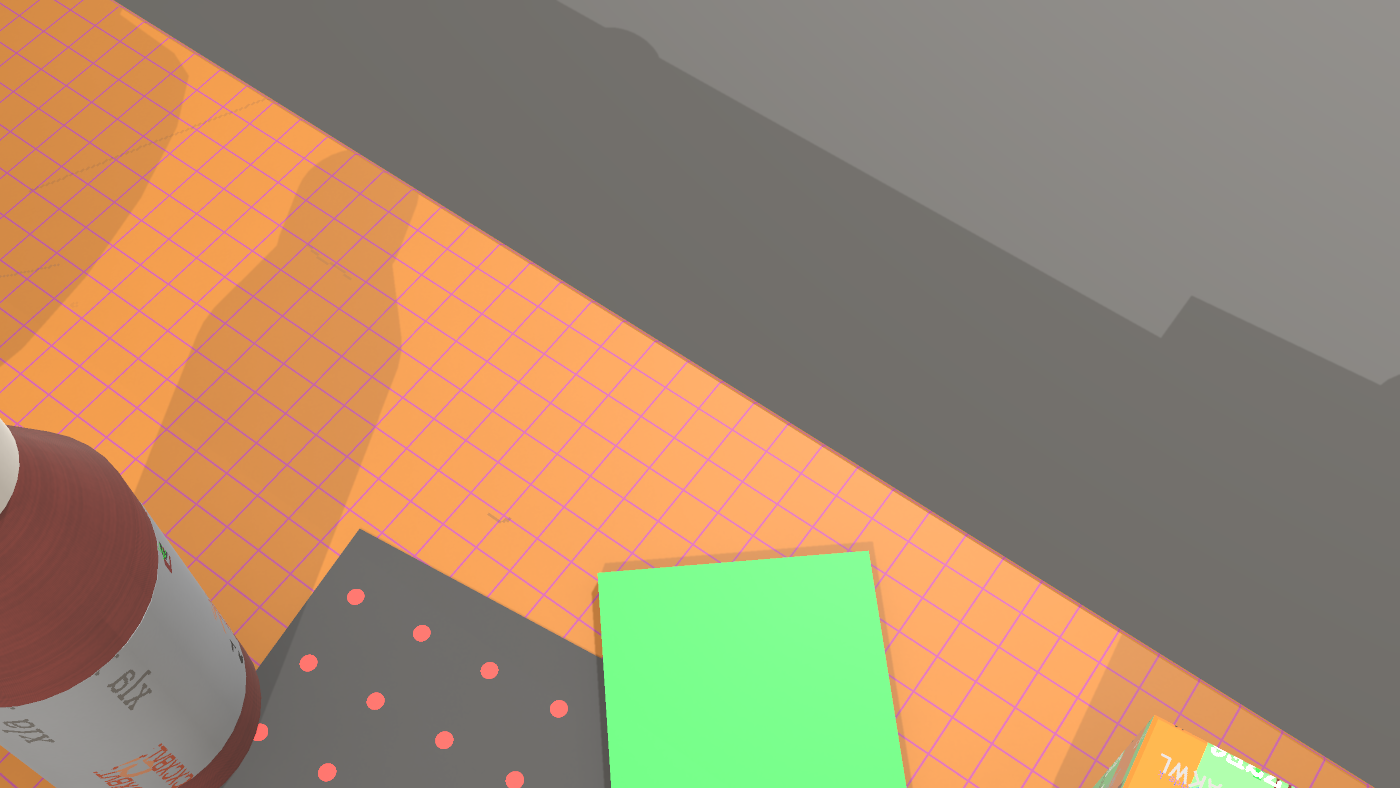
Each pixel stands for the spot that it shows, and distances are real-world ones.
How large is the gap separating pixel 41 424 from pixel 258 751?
0.113 m

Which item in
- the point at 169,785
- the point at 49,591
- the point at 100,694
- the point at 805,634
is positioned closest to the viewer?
the point at 49,591

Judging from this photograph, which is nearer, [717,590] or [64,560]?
[64,560]

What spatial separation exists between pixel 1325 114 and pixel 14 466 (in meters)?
0.482

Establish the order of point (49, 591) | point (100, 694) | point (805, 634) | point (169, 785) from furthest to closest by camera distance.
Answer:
1. point (805, 634)
2. point (169, 785)
3. point (100, 694)
4. point (49, 591)

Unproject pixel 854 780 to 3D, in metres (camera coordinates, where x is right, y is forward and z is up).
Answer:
(0.036, 0.355, -0.090)

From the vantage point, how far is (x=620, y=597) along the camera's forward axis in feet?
1.238

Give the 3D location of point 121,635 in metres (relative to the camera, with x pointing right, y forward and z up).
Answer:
(-0.108, 0.285, -0.045)

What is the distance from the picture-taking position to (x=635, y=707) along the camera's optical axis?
36.3 cm

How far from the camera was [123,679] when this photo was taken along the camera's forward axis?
0.964 ft

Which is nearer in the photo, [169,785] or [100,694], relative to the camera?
[100,694]

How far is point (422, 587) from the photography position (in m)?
0.383

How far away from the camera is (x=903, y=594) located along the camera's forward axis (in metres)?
0.383

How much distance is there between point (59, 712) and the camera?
0.947 feet

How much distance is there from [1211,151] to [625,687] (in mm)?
376

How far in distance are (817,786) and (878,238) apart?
1.602 feet

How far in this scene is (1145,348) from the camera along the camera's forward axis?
736 mm

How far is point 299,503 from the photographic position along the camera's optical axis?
0.394 metres

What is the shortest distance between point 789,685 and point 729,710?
0.052 ft

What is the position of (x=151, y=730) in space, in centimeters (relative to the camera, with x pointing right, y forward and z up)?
(-11.3, 31.5, -6.9)

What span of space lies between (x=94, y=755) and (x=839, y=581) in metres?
0.174

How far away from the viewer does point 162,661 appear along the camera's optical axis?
30.4 centimetres

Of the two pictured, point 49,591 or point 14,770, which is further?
point 14,770
